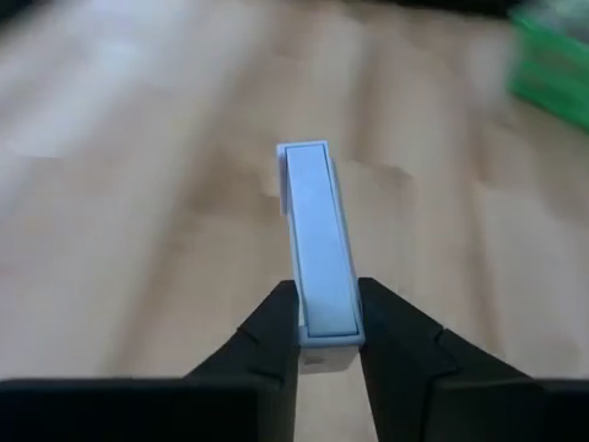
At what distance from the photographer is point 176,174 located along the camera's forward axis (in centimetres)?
24.7

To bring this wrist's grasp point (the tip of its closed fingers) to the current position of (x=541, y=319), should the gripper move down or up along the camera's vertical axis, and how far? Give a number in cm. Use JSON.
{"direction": "down", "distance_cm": 3.0}

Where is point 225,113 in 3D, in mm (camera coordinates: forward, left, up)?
(292, 51, 79)

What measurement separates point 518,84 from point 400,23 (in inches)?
5.85

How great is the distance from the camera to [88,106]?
0.940ft

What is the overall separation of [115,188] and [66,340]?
9.5 cm

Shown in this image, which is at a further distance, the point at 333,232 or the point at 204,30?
the point at 204,30

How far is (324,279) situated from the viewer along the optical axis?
98 mm

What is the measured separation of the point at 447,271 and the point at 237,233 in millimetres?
116

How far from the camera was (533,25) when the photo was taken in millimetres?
295

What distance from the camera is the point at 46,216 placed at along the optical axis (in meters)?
0.22

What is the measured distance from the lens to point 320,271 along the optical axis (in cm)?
9.9

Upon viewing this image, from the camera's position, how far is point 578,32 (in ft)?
0.97

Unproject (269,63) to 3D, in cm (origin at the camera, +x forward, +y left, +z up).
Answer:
(34.5, 2.2, 13.6)

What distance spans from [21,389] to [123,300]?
0.17 meters

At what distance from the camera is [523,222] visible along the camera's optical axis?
242 mm

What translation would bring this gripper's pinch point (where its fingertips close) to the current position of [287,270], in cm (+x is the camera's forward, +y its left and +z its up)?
(9.8, 1.3, -0.6)

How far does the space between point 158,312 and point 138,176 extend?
9.7 centimetres

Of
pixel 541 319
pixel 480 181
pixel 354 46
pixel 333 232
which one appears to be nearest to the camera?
pixel 333 232

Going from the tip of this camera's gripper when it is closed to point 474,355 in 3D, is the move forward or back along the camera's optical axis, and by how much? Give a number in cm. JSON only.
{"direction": "back", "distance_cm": 4.5}

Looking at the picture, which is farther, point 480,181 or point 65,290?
point 480,181

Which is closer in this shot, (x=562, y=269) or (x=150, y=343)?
(x=150, y=343)

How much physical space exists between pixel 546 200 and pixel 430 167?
7.6cm

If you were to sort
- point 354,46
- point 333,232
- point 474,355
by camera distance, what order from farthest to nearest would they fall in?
point 354,46, point 333,232, point 474,355

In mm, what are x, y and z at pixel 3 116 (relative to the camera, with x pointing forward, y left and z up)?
(272, 202, 73)

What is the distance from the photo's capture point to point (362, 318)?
90mm

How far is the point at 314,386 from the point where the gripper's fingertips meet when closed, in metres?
0.08
